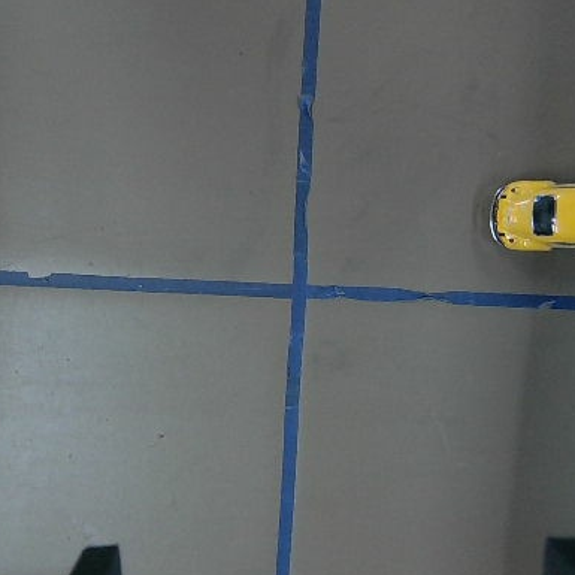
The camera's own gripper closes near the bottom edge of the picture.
1. how far till the fingertips are even with the car
0.313 m
2. Should the TCP slide left or right to align with the car?
Right
3. What's the image-vertical offset of the car from the gripper's line in the wrist camera?
Up 0.086 m
